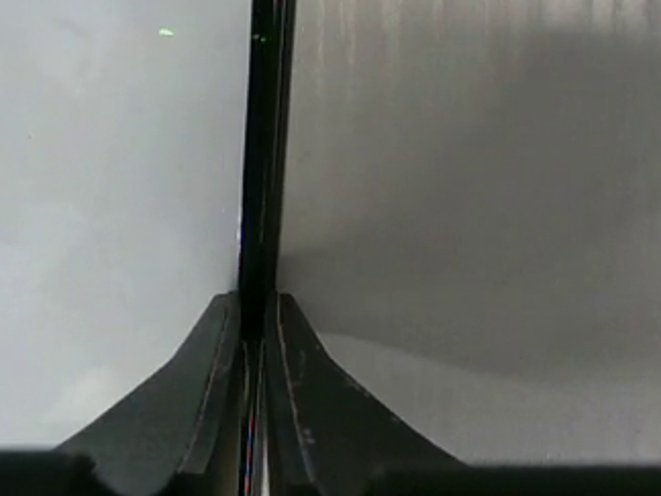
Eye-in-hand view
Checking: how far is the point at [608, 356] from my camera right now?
126 millimeters.
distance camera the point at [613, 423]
128 millimeters.
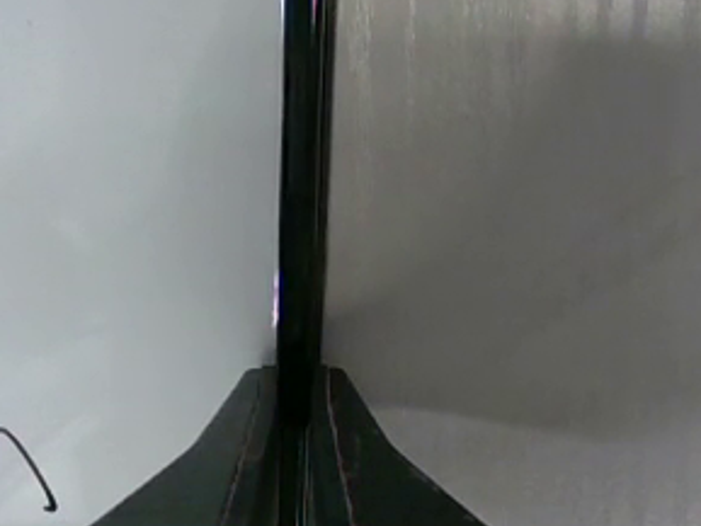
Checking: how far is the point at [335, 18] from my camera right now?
126 millimeters.
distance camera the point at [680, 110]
117 millimeters.
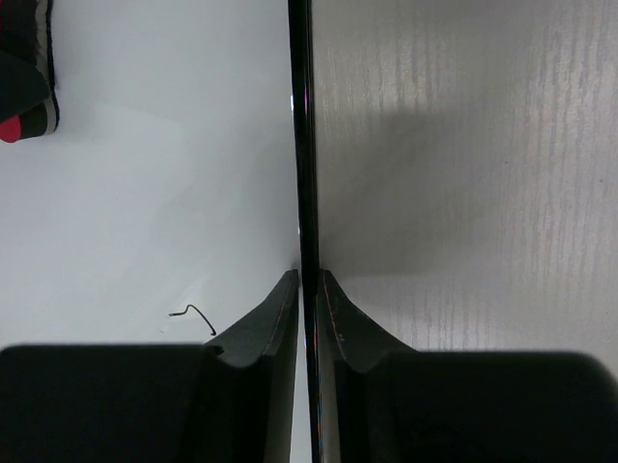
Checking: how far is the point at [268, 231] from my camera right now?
147 millimeters.
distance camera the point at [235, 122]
136 millimeters.
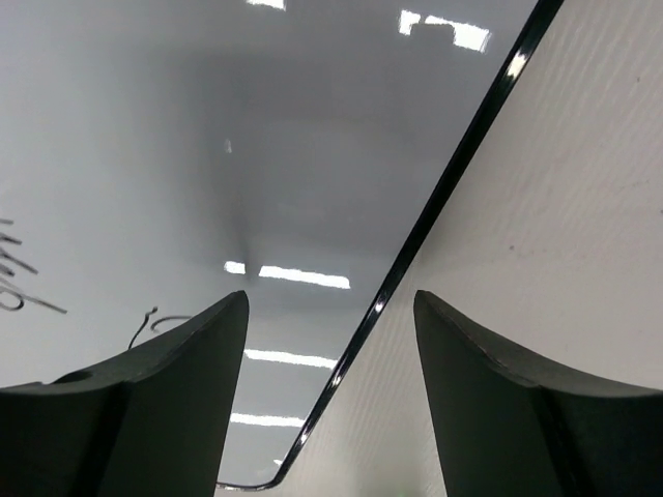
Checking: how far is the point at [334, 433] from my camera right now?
225 millimeters.
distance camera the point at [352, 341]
179 millimeters.
